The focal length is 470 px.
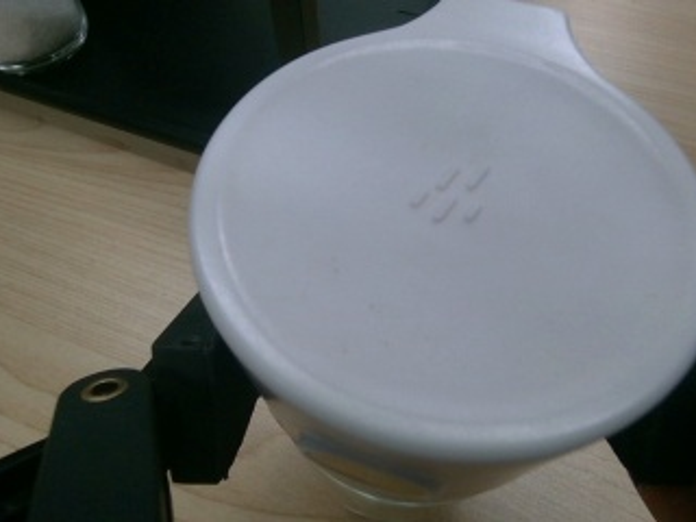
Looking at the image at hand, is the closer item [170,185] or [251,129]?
[251,129]

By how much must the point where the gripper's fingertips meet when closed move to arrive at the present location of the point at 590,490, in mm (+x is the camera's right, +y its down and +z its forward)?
(66, 70, 40)

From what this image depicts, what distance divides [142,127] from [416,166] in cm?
20.3

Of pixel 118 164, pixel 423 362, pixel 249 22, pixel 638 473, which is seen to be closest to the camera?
pixel 423 362

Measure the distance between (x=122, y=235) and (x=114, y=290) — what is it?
0.089 ft

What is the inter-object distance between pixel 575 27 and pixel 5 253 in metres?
0.33

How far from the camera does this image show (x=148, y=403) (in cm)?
6.3

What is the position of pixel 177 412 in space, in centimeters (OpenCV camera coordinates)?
(-2.5, 2.2, 7.0)

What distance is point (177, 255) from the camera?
20.6cm

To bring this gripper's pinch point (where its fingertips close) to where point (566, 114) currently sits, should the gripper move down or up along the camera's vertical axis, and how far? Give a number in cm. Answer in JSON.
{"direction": "up", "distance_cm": 2.8}

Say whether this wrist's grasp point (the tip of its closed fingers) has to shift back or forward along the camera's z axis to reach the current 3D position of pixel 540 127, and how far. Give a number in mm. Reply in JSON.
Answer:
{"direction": "back", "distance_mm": 46}

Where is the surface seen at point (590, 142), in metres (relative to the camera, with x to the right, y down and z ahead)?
(0.034, -0.017, 0.065)

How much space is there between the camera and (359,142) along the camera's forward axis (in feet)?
0.21

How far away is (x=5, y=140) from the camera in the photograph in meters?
0.24

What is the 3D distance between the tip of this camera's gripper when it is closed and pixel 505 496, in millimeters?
90

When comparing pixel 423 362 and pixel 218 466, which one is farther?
pixel 218 466

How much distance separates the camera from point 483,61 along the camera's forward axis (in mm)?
72

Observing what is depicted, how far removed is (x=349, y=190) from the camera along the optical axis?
61 millimetres

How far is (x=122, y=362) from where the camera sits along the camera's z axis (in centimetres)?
18.2

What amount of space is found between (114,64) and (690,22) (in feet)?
1.12

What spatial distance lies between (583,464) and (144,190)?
0.21m

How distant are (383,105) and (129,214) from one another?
0.599 ft

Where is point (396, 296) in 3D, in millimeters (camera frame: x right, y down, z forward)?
(6, 4, 54)

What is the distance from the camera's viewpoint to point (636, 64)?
26.3 cm

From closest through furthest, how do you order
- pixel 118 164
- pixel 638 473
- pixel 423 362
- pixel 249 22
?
pixel 423 362, pixel 638 473, pixel 118 164, pixel 249 22

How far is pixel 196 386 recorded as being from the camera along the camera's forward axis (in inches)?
2.71
